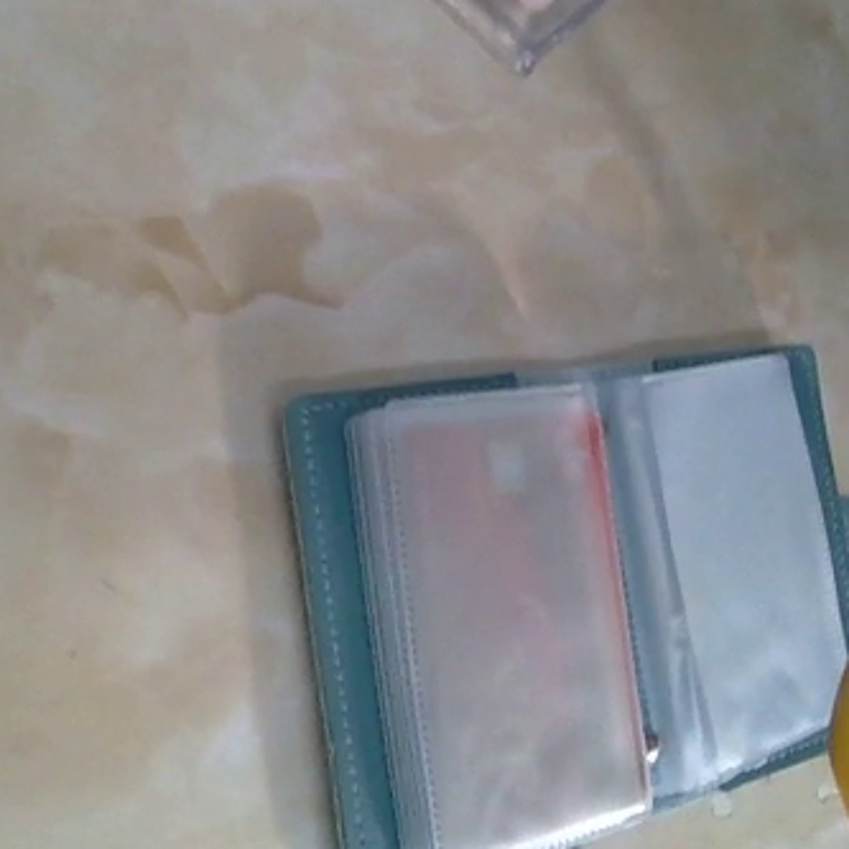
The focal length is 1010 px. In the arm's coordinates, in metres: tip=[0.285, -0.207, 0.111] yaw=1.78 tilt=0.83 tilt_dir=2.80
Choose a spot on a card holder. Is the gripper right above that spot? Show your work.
Card holder: pixel (732, 613)
Where the gripper would land: (56, 626)
Gap right in the picture ≈ 0.158 m
Gap up in the picture ≈ -0.001 m
Picture right, in the arm's axes = (cos(yaw), sin(yaw)) = (cos(1.78), sin(1.78)) = (-0.208, 0.978)
Picture up, in the arm's axes = (-sin(yaw), cos(yaw)) = (-0.978, -0.208)
Move = gap right × picture right + gap up × picture up = 0.158 × (-0.208, 0.978) + (-0.001) × (-0.978, -0.208) = (-0.032, 0.155) m
Target = tip + move = (0.285, -0.207) + (-0.032, 0.155) = (0.253, -0.052) m
Distance to move = √((-0.032)² + 0.155²) = 0.158 m
Lined up (within 0.02 m)? 0.158 ≥ 0.02, so no
